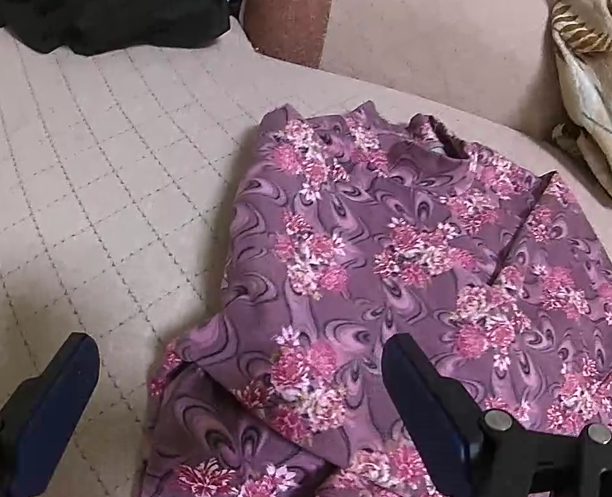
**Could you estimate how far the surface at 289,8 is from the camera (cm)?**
Around 39.6 centimeters.

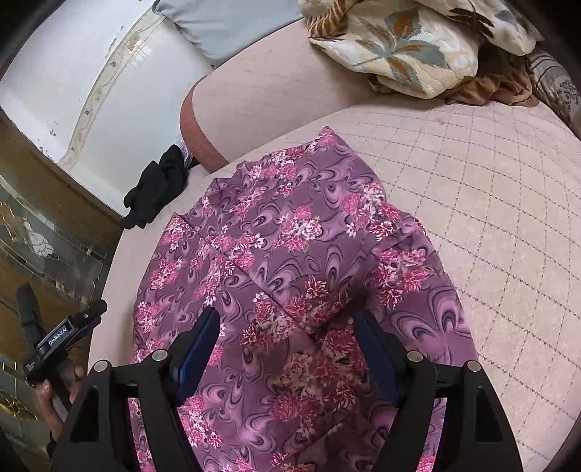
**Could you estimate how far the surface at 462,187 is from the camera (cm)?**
Around 15.6 centimeters.

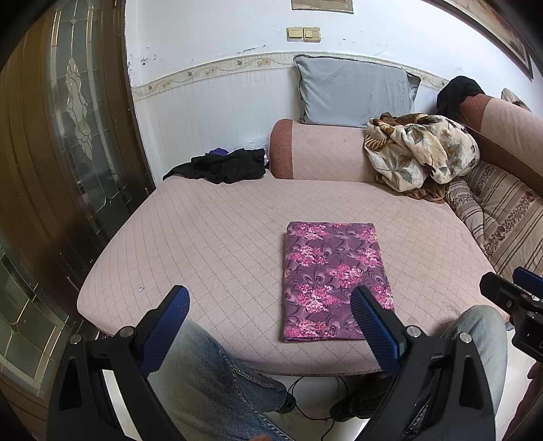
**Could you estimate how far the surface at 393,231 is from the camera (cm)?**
Around 54.2 centimeters.

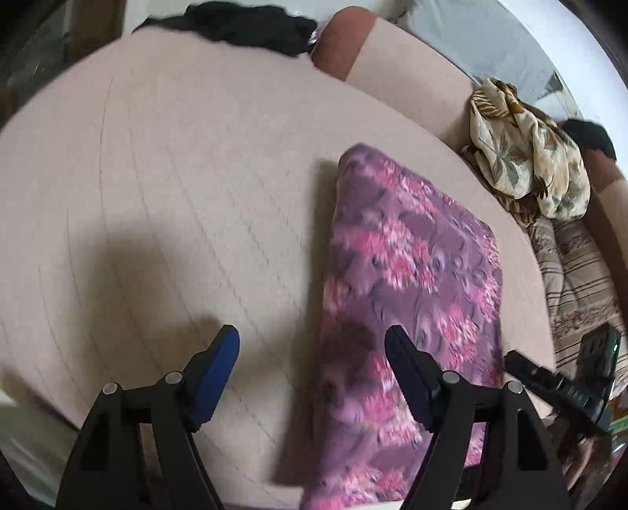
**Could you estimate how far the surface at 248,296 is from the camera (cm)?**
Around 15.5 centimeters.

